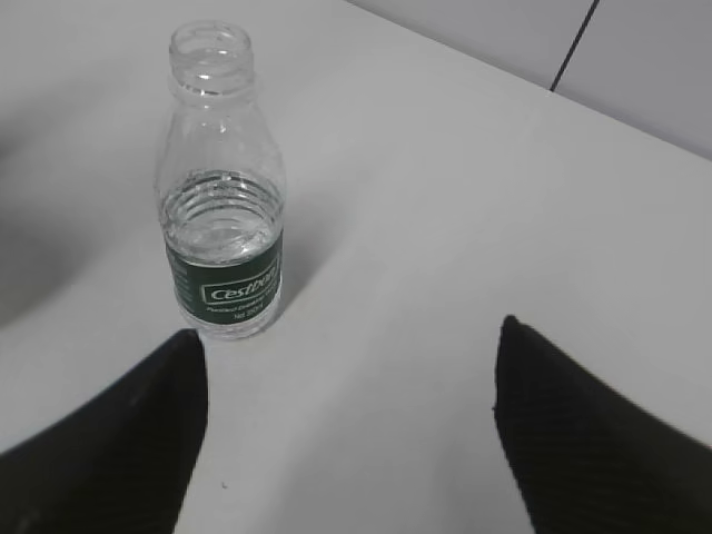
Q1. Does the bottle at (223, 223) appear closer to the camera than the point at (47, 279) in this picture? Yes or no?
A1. Yes.

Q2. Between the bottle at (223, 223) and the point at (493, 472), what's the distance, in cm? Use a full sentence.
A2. Measured point to point, the bottle at (223, 223) and the point at (493, 472) are 19 cm apart.

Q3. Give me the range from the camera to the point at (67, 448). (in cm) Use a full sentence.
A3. The point at (67, 448) is at a depth of 7 cm.

